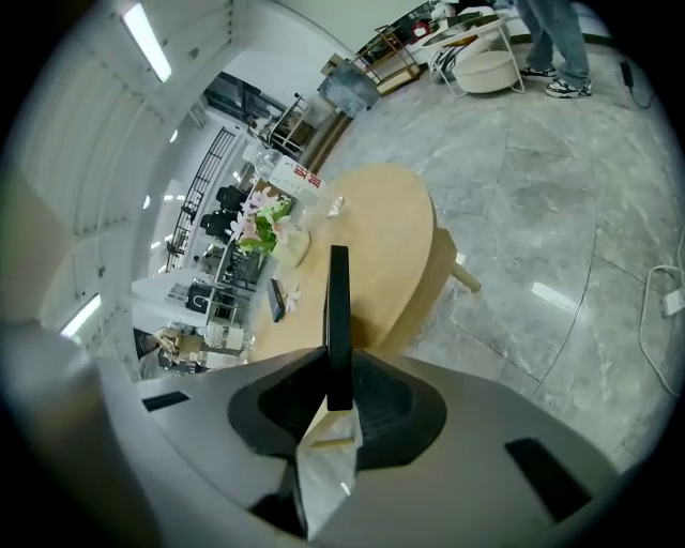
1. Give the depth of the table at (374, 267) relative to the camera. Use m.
0.227 metres.
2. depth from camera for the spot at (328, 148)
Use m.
2.282 metres.
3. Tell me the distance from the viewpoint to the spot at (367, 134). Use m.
1.500 metres.
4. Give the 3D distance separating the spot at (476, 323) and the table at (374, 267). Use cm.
48.3 centimetres.
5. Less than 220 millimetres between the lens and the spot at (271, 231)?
No.
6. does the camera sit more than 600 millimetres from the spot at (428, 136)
Yes.
